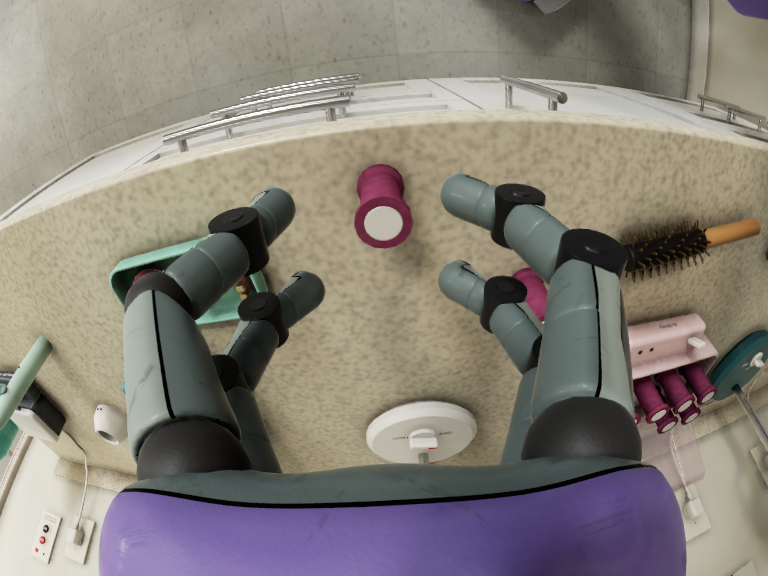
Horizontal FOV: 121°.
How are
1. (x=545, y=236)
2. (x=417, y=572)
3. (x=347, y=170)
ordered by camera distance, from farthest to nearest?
1. (x=347, y=170)
2. (x=545, y=236)
3. (x=417, y=572)

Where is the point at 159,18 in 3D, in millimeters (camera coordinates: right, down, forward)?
(-680, -816, 738)

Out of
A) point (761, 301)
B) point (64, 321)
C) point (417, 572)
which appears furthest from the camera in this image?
point (761, 301)

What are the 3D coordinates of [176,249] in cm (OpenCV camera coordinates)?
(-16.7, -3.1, 25.9)

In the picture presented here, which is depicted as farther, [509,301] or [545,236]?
[509,301]

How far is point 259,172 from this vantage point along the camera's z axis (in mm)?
243

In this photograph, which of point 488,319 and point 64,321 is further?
point 64,321

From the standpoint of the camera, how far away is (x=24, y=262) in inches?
10.57

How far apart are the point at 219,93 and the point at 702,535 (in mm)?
1608

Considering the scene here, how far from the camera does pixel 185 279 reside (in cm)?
8.0

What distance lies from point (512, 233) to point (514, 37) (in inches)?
43.29

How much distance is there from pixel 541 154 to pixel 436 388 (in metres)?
0.272

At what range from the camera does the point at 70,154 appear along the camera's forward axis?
3.115ft

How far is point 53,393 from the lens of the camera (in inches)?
16.49

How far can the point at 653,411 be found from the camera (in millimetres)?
325

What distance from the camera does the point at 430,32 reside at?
2.785ft

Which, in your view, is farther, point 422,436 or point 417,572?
point 422,436

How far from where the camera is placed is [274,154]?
9.27 inches

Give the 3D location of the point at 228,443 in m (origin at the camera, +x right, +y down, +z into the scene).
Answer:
(-0.023, 0.023, 0.047)

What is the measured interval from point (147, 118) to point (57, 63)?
486 millimetres

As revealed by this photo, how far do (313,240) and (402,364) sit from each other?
0.166 m

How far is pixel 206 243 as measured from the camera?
8.9 centimetres

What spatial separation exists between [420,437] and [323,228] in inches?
11.04
